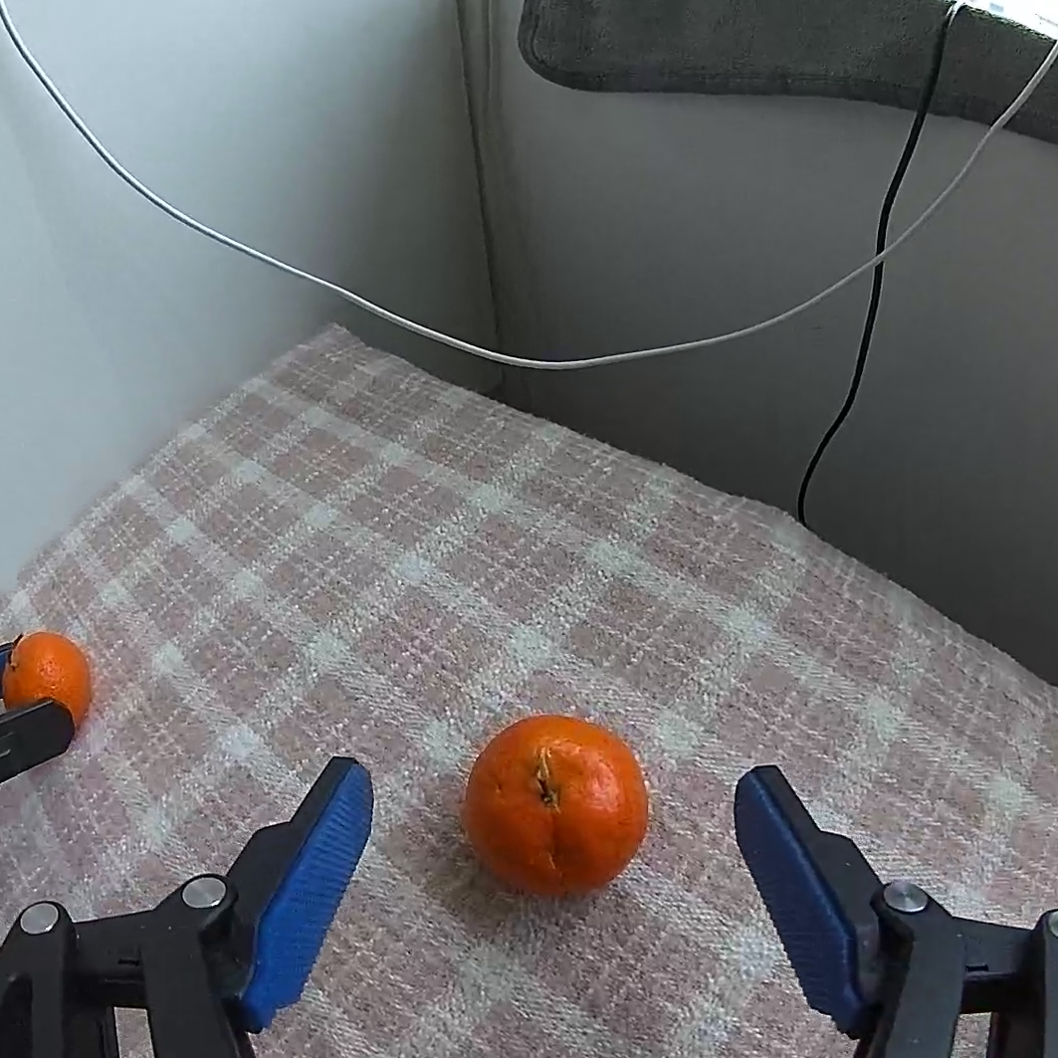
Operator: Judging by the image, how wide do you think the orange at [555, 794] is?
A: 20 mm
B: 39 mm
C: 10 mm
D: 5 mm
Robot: B
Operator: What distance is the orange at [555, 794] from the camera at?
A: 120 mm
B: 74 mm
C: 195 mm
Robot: A
